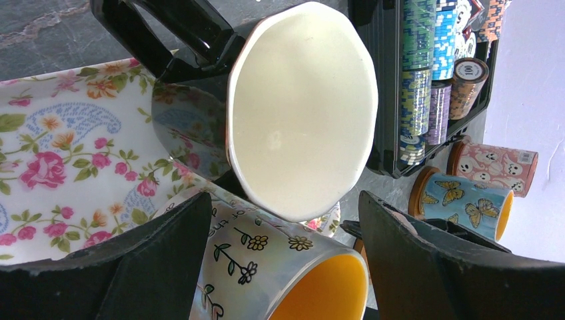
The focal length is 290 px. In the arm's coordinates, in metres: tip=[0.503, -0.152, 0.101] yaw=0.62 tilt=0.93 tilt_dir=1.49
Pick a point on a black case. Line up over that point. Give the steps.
Black case: at (375, 16)
Where the gripper would land: (283, 196)
Error right in the picture ≈ 0.159 m
Error up in the picture ≈ 0.121 m
Picture right, in the arm's axes = (cos(yaw), sin(yaw)) = (cos(0.62), sin(0.62)) = (0.814, 0.581)
Picture up, in the arm's axes = (-sin(yaw), cos(yaw)) = (-0.581, 0.814)
Move = error right × picture right + error up × picture up = 0.159 × (0.814, 0.581) + 0.121 × (-0.581, 0.814) = (0.059, 0.191) m
New position = tip + move = (0.503, -0.152) + (0.059, 0.191) = (0.562, 0.039) m
Distance to move = √(0.059² + 0.191²) = 0.200 m
Lined up already (within 0.02 m)? 0.200 ≥ 0.02, so no
